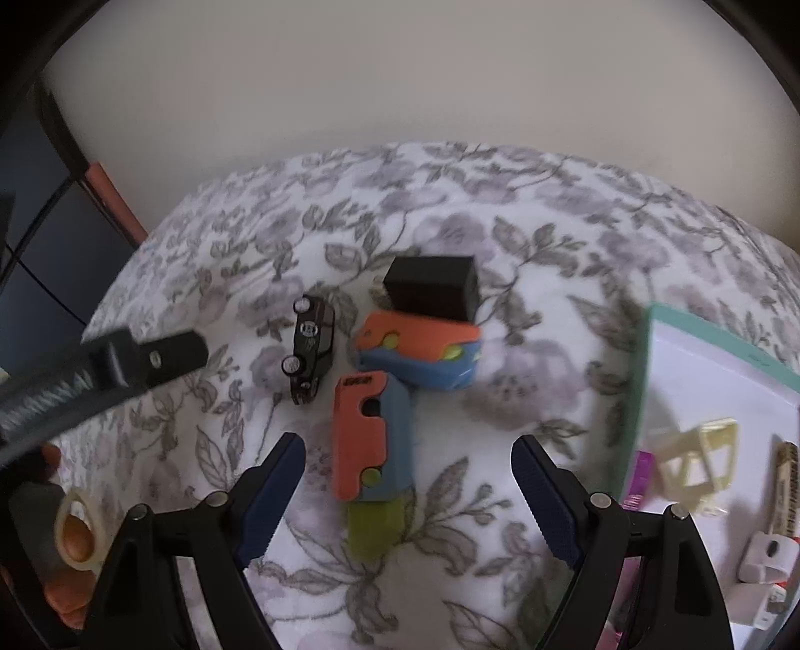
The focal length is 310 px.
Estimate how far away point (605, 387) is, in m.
0.15
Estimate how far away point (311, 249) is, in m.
0.27
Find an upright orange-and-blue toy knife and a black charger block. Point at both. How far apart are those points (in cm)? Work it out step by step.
Upright orange-and-blue toy knife: at (373, 435), depth ≈ 15.1 cm
Black charger block: at (433, 287), depth ≈ 16.7 cm
Gap in the image plane ≈ 8.4 cm
Depth gap = 16.7 - 15.1 = 1.6 cm
Total distance = √(gap in the image plane² + depth gap²) = √(8.4² + 1.6²) = 8.6 cm
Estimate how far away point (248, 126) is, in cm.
41.6
